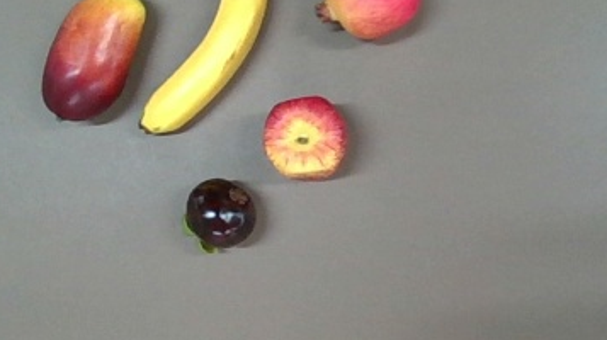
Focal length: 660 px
> Looking at the gripper camera image, is the apple at pixel x=306, y=131 wider than 0.041 meters? Return JSON.
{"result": true}
> Express, in the camera's frame, the shift needed to bring the banana at pixel x=177, y=101 to the location of the apple at pixel x=306, y=131: left/right, up/down, forward/back. Give it in m. Use signs: + is right and down and forward. Return JSON.
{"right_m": 0.112, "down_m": 0.032, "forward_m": -0.031}
